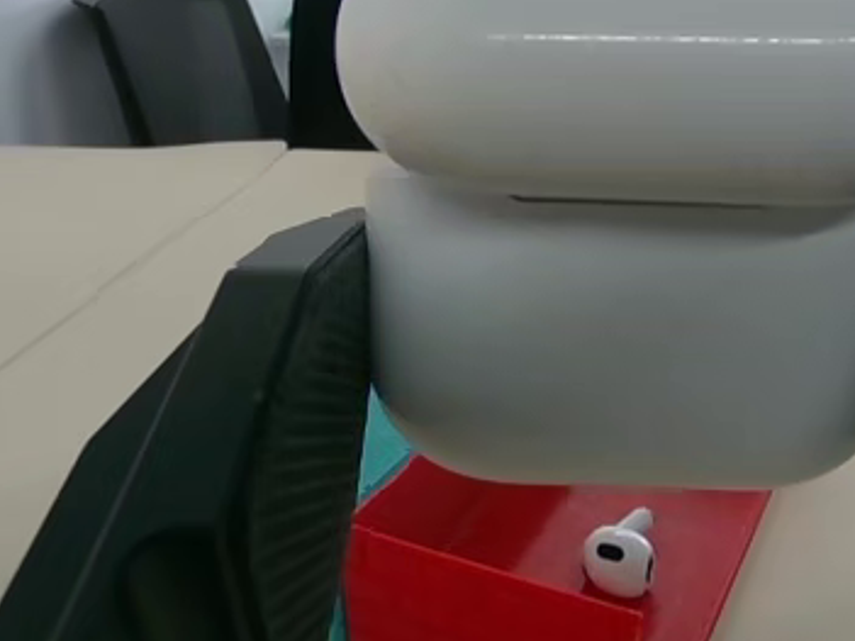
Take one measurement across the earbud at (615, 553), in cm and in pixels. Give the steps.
Physical span ≈ 2.0 cm
Edges: (583, 553), (654, 553)
Apparent span = 654 - 583 = 71 px
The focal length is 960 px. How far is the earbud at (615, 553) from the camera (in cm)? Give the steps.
Depth = focal length * physical span / apparent span = 960 * 2.0 / 71 = 27.0 cm
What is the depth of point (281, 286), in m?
0.080
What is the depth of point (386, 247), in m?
0.090
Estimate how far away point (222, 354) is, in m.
0.072
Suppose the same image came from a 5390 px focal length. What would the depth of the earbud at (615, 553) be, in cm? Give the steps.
Depth = focal length * physical span / apparent span = 5390 * 2.0 / 71 = 151.8 cm
